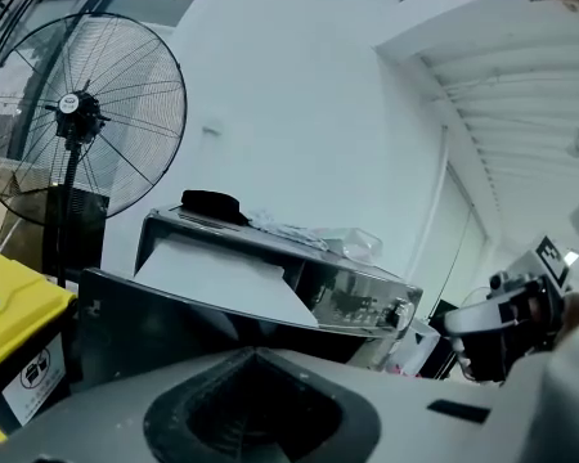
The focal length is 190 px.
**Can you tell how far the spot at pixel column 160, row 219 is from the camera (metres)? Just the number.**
0.194

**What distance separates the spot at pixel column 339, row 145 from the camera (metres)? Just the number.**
1.171

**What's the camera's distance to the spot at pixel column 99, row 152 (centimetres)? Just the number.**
49.6

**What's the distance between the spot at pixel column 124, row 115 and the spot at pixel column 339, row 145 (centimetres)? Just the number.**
111.4

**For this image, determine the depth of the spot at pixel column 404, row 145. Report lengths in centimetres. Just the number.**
146.0

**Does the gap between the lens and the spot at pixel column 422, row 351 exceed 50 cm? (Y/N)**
Y

